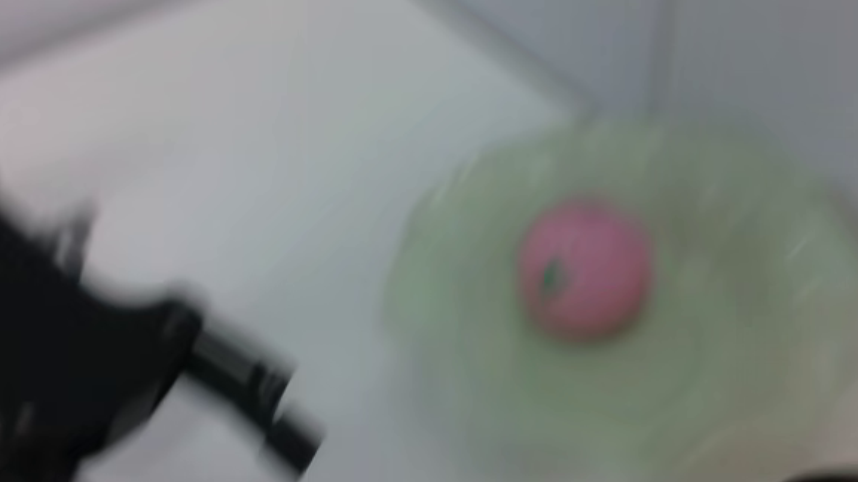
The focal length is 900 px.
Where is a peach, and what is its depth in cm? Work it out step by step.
Location: (583, 270)
Edges: (584, 201), (584, 339)
Size in pixels = 339 − 201 = 138 px
True size ≈ 6.9 cm
Depth = focal length × true size / size in pixels = 900 × 6.9 / 138 = 45.0 cm
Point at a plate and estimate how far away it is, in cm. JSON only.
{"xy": [745, 289], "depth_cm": 45.0}
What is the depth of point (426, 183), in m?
0.55
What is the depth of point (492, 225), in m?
0.47
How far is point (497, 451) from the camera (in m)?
0.41
